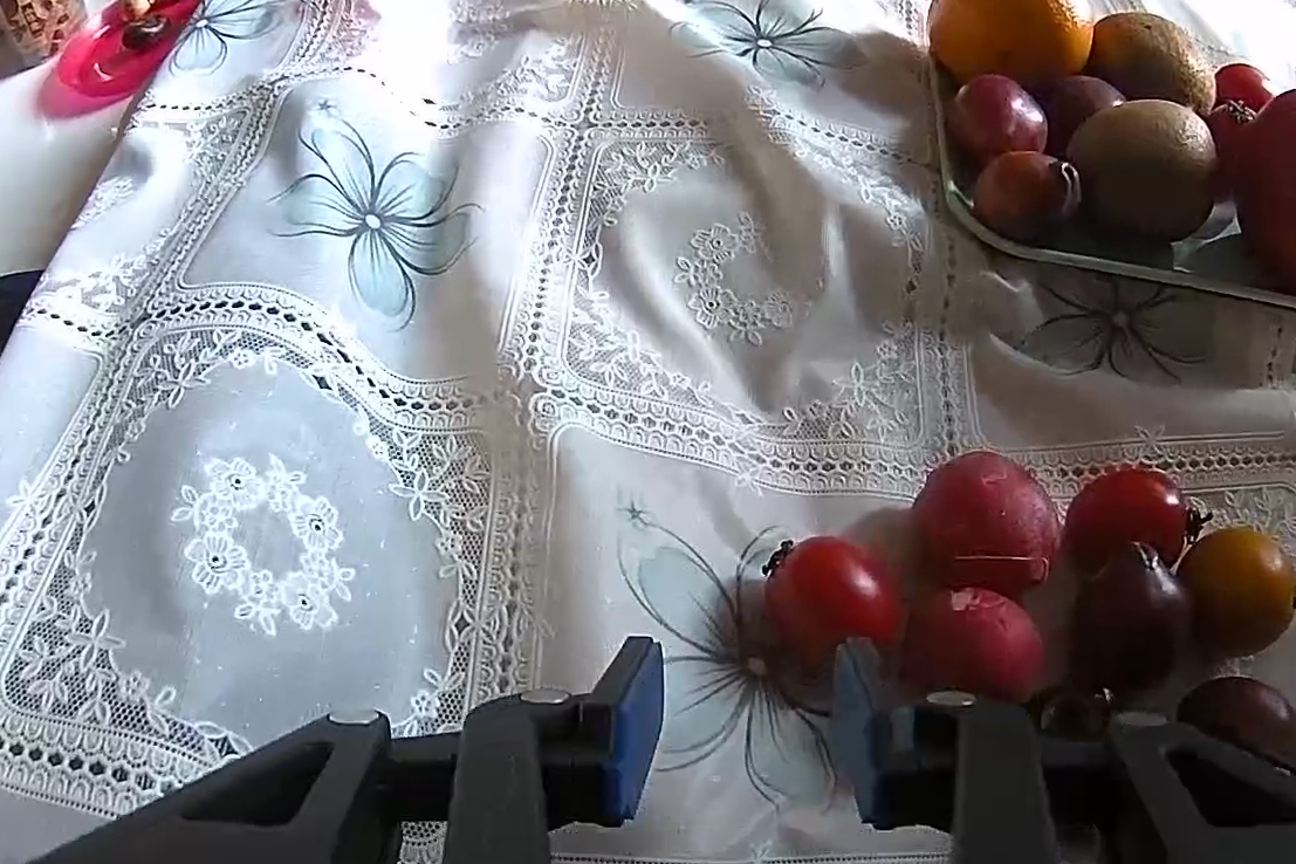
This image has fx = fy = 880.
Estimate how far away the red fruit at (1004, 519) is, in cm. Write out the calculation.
Real size ~ 3.8 cm
Endpoints: (919, 541), (1053, 507)
Apparent size = sqrt((1053 - 919)**2 + (541 - 507)**2) = 138 px
Depth = focal length * real size / apparent size = 880 * 3.8 / 138 = 24.2 cm
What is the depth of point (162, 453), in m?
0.170
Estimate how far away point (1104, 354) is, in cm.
28.8
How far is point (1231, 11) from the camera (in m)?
0.443
